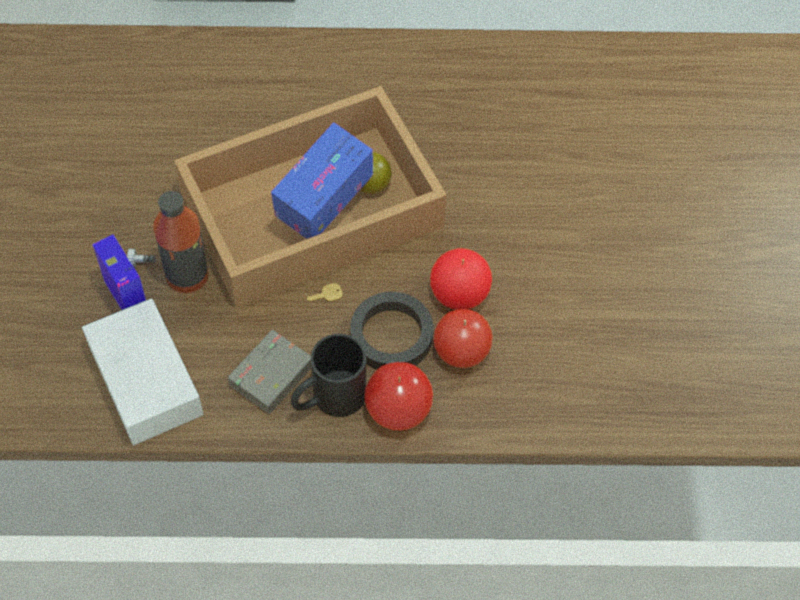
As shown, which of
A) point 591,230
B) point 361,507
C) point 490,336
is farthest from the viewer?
point 361,507

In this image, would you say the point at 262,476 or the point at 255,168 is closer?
the point at 255,168

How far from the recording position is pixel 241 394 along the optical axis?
5.498 ft

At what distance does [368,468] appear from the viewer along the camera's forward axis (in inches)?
101.49

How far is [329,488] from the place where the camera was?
8.384 ft

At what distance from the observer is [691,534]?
2.520 m

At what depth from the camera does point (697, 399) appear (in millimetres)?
1684

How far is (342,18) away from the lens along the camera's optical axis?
3.165m

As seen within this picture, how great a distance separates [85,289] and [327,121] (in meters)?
0.393

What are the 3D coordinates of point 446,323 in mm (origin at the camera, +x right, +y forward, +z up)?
(57, 1663, -29)

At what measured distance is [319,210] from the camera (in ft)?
5.541

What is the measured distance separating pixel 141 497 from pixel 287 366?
38.61 inches

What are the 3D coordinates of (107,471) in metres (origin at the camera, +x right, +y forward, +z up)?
(-0.558, 2.566, -0.327)

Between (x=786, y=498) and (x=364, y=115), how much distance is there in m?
1.230

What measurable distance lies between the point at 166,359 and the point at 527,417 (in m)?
0.450

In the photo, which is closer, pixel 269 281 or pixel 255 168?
pixel 269 281

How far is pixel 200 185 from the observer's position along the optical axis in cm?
181.7

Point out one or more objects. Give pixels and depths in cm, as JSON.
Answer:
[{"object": "bolt", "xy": [139, 258], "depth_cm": 175.9}]
